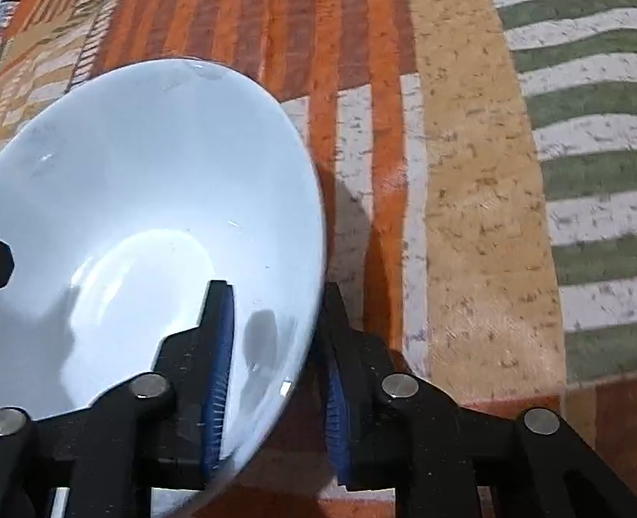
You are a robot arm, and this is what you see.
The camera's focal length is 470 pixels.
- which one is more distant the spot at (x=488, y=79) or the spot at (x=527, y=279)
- The spot at (x=488, y=79) is the more distant one.
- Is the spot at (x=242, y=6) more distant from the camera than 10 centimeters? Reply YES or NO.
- YES
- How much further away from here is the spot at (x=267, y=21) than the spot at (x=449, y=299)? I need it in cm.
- 6.8 centimeters, approximately.
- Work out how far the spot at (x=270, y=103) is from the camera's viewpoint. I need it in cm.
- That's 11.6 centimeters.
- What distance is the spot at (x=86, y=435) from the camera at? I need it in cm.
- That's 6.3 centimeters.
